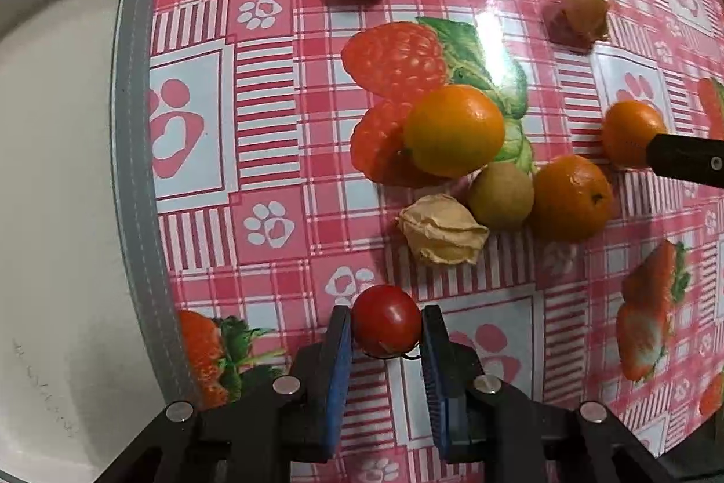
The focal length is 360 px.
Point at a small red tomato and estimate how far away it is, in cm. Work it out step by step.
Position in the image: (385, 315)
Edge pixels: (386, 284), (386, 356)
Size in the image = 356 - 284 = 72 px
Actual size ≈ 2.4 cm
Distance from the camera = focal length * actual size / size in the image = 360 * 2.4 / 72 = 12.0 cm
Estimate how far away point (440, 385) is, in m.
0.078
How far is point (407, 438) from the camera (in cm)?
14.3
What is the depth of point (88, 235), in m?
0.117
